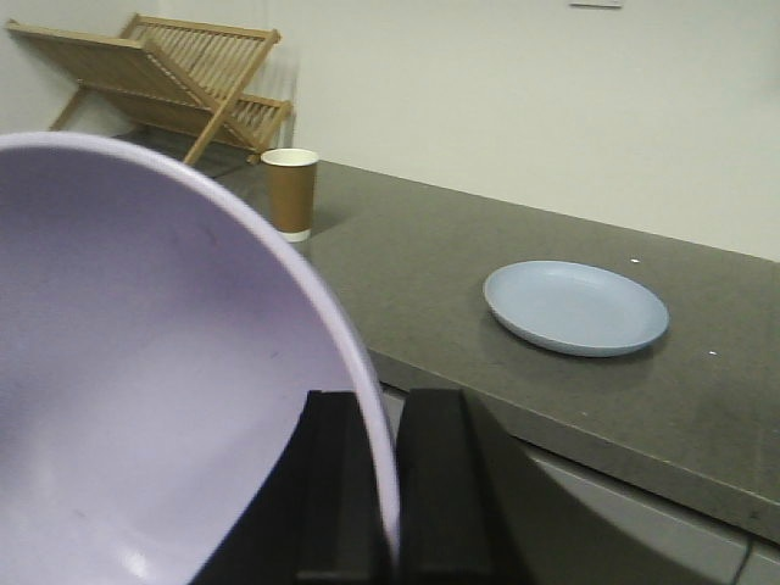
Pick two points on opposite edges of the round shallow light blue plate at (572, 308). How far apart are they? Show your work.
Real size ≈ 22.0 cm
Edge pixels: (484, 294), (666, 324)
Size in the image = √((666 − 484)² + (324 − 294)²) = 184 px
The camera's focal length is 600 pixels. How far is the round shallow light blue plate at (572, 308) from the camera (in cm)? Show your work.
Depth = focal length × real size / size in the image = 600 × 22.0 / 184 = 71.7 cm
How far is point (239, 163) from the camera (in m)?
1.31
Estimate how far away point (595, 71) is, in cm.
103.2
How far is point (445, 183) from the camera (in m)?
1.25
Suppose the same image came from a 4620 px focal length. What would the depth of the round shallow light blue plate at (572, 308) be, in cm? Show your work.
Depth = focal length × real size / size in the image = 4620 × 22.0 / 184 = 552.4 cm
